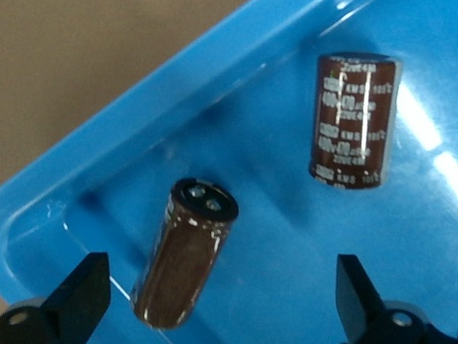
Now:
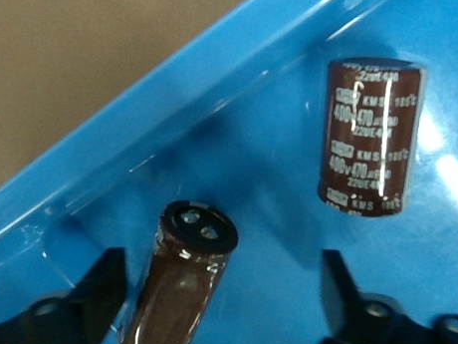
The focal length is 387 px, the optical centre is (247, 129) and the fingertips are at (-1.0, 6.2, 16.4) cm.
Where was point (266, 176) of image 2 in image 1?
[264, 154]
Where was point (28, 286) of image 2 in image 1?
[52, 254]
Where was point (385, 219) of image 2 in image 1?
[366, 193]
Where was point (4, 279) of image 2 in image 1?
[32, 246]
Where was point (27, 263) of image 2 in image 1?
[51, 234]
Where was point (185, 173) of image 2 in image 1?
[193, 153]
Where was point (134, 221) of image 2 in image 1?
[147, 195]
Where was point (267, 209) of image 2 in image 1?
[265, 184]
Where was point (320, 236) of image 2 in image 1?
[311, 206]
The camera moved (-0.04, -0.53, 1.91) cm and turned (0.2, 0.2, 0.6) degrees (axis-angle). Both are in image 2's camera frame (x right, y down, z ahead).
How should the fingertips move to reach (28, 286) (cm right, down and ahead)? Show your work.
Same point in image 1: (52, 254)
Lens distortion: small
Corrected for the turn = (52, 254) rotated by (-0.2, -0.2, -0.6) degrees = (51, 258)
Shift in y = 258 - 286 = -28 px
Pixels from centre = 258 - 129 = 129 px
Depth = (focal length * move down - pixels from centre * move ahead) / shift = (387 * (-0.53) - 129 * 1.91) / (-28) = (-205.11 - 246.39) / (-28) = -451.5 / (-28) = 16.1 cm
Right of the camera = (x - centre x) * depth / focal length = (28 - 247) * 16.1 / 387 = -9.1 cm
Down from the camera = (y - centre y) * depth / focal length = (286 - 129) * 16.1 / 387 = 6.5 cm
From the fingertips = (right, down, depth) - fingertips = (-9.1, 6.5, 16.1) - (-1.0, 6.2, 16.4) = (-8.1, 0.3, -0.3) cm
Would closing now pinch that exact spot? no
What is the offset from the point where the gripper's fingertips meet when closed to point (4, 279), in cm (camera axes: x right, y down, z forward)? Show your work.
Same point in image 1: (32, 246)
Lens distortion: small
Corrected for the turn = (32, 246) rotated by (-0.2, -0.2, -0.6) degrees = (31, 250)
Shift in y = 250 - 279 = -29 px
Pixels from centre = 250 - 129 = 121 px
Depth = (focal length * move down - pixels from centre * move ahead) / shift = (387 * (-0.53) - 121 * 1.91) / (-29) = (-205.11 - 231.11) / (-29) = -436.22 / (-29) = 15.0 cm
Right of the camera = (x - centre x) * depth / focal length = (4 - 247) * 15.0 / 387 = -9.4 cm
Down from the camera = (y - centre y) * depth / focal length = (279 - 129) * 15.0 / 387 = 5.8 cm
From the fingertips = (right, down, depth) - fingertips = (-9.4, 5.8, 15.0) - (-1.0, 6.2, 16.4) = (-8.4, -0.4, -1.4) cm
Would closing now pinch that exact spot? no
